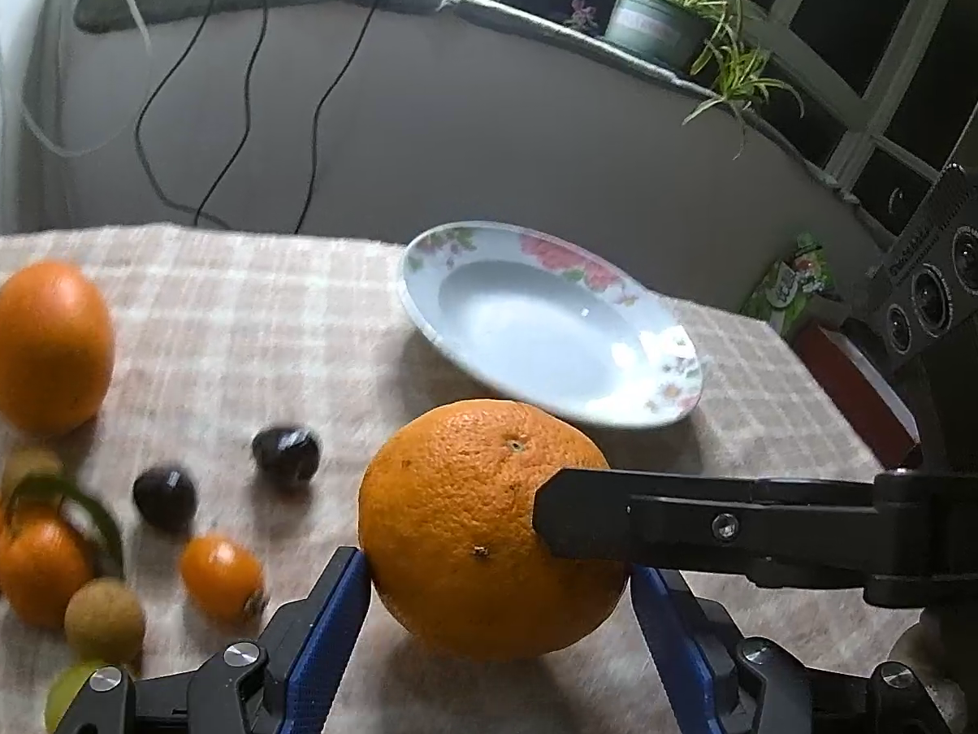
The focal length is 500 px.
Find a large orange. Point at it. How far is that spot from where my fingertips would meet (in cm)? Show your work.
Where the fingertips would meet: at (500, 554), depth ≈ 13.1 cm
Large orange: at (463, 571), depth ≈ 10.3 cm
Forward = object depth − fingertip depth = 10.3 − 13.1 = -2.8 cm
Right of the fingertips ≈ -0.8 cm
Down from the fingertips ≈ -0.3 cm
Total distance = √(forward² + right² + down²) = √((-2.8)² + (-0.8)² + (-0.3)²) = 2.9 cm
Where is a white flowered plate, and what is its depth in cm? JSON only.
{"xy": [544, 322], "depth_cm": 30.1}
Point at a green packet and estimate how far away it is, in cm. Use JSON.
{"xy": [793, 281], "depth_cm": 79.0}
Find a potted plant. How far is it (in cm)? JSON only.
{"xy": [666, 17], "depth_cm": 48.7}
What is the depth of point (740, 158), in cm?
64.2
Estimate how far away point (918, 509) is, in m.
0.05
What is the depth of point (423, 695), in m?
0.14
